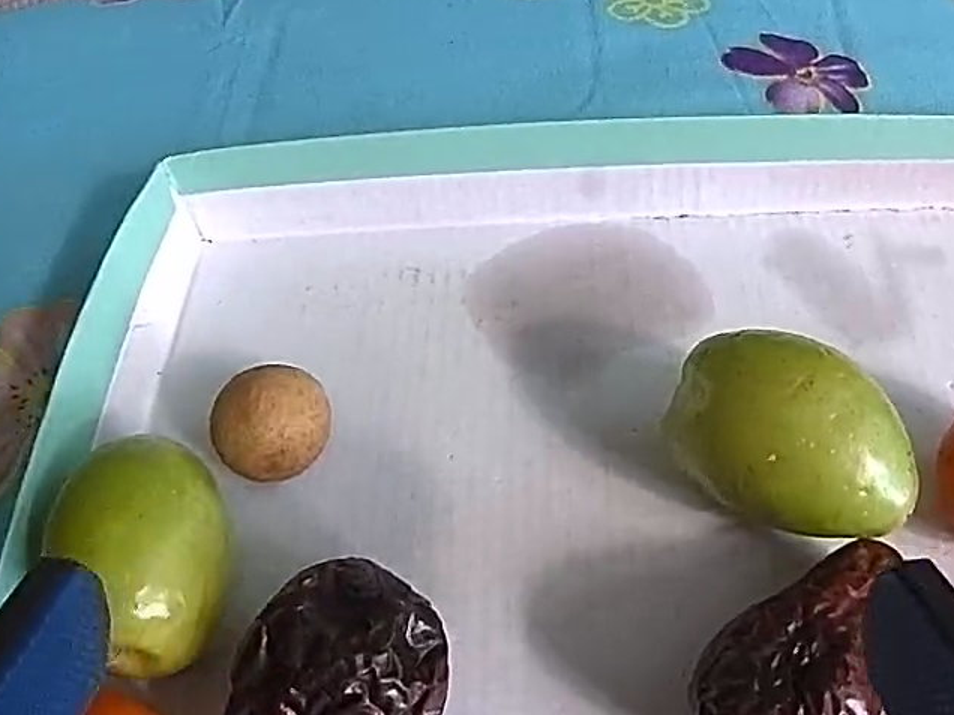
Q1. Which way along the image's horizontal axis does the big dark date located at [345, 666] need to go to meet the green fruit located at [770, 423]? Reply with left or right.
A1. right

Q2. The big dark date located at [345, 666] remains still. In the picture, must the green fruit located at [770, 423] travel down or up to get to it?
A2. down

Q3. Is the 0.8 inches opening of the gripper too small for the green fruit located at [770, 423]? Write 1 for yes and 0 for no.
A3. 1

